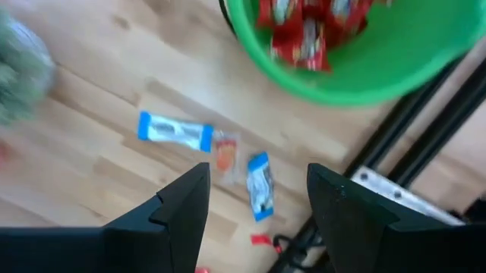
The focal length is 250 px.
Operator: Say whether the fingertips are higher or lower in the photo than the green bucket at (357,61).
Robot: lower
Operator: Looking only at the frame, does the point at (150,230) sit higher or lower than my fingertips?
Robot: lower
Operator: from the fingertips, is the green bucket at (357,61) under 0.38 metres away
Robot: yes
